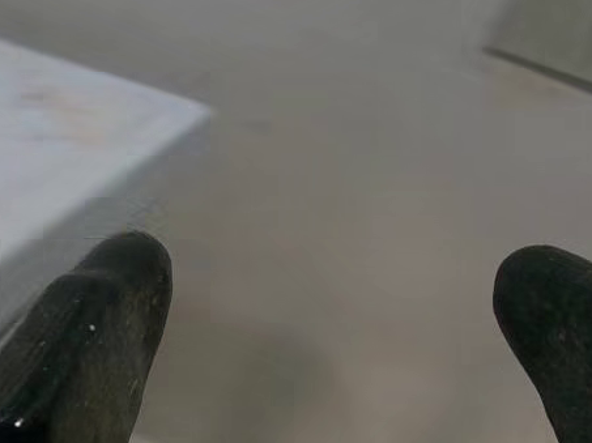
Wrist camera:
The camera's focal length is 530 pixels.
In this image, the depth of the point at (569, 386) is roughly 7.8 centimetres.
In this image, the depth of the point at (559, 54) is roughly 51.0 centimetres.
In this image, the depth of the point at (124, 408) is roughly 7.9 centimetres.
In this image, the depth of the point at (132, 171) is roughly 37.6 centimetres.
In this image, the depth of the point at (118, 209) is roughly 35.7 centimetres.
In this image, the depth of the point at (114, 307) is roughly 7.3 centimetres.
